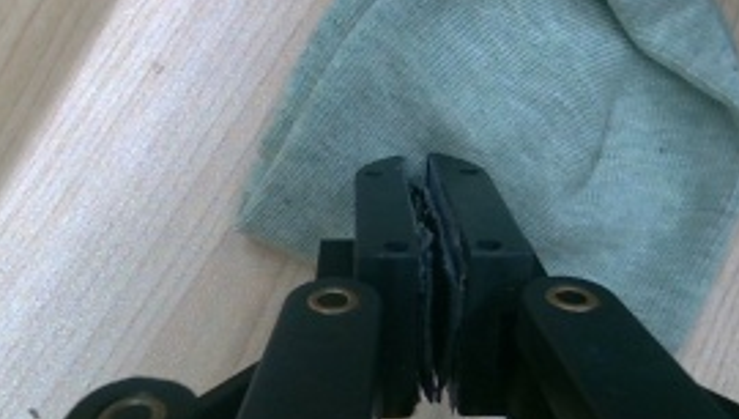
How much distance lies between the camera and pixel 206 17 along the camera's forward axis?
0.425 ft

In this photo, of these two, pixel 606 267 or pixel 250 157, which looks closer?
pixel 606 267

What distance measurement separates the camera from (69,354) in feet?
0.371

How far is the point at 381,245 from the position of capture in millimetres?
70

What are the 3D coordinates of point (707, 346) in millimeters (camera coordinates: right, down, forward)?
(66, 27, 116)

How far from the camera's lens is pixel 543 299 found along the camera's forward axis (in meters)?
0.063

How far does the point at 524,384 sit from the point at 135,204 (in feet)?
0.281

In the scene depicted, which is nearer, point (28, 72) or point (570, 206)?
point (570, 206)

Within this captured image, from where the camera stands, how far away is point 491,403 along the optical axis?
0.238 ft

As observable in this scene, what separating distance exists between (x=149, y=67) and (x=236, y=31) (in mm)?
20

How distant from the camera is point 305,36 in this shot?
12.9 cm

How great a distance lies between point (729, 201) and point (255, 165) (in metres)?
0.086

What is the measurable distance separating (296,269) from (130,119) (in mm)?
48

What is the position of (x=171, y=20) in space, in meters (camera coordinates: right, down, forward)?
(-0.043, -0.041, 0.129)

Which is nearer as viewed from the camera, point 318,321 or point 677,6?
point 318,321

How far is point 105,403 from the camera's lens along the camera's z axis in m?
0.056

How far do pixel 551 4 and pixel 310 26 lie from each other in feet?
0.184

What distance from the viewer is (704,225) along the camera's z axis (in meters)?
0.095

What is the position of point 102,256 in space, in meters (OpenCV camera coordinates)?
(-0.053, 0.009, 0.118)

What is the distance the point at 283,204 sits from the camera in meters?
0.099

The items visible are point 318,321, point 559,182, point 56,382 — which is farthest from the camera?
point 56,382

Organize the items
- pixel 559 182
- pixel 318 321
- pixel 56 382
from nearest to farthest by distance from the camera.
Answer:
pixel 318 321 → pixel 559 182 → pixel 56 382
